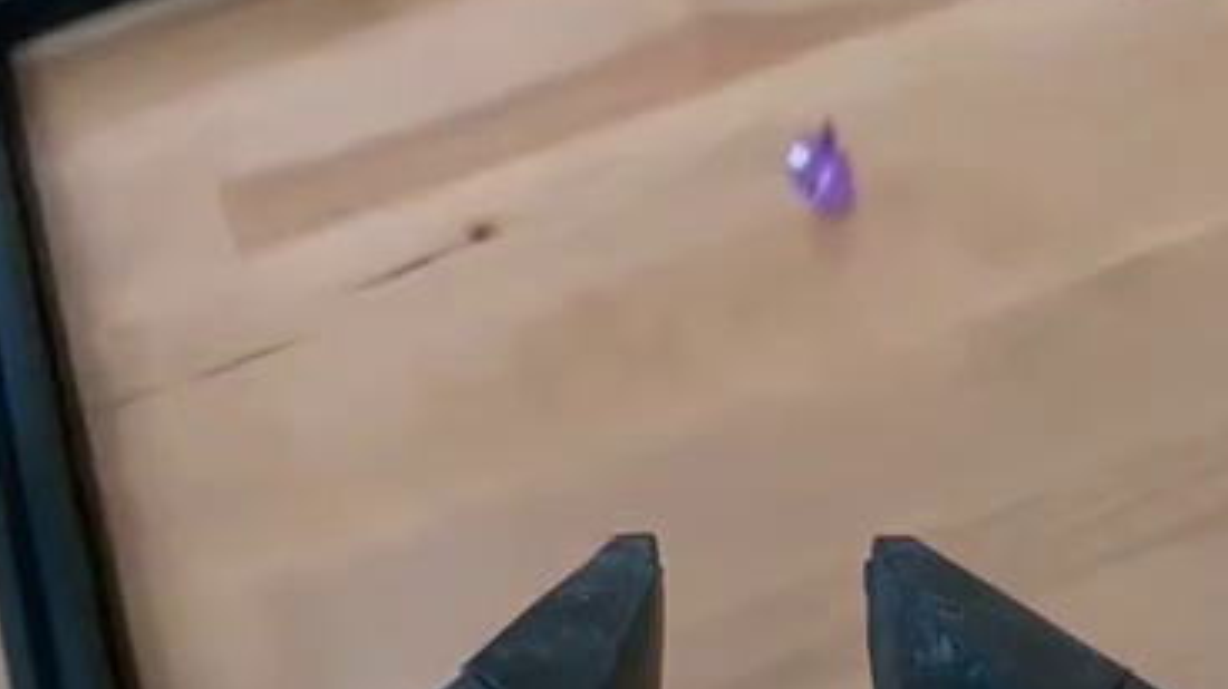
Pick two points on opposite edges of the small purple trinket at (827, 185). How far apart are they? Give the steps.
True size ≈ 2.3 cm
Edge pixels: (806, 139), (840, 215)
Size in pixels = √((840 − 806)² + (215 − 139)²) = 83 px
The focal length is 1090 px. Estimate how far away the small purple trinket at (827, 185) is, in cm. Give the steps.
Distance = focal length × true size / size in pixels = 1090 × 2.3 / 83 = 30.2 cm
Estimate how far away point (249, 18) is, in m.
0.316
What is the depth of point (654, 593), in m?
0.092
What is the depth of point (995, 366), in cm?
27.2
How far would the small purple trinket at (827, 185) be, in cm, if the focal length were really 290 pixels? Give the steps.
Distance = focal length × true size / size in pixels = 290 × 2.3 / 83 = 8.0 cm
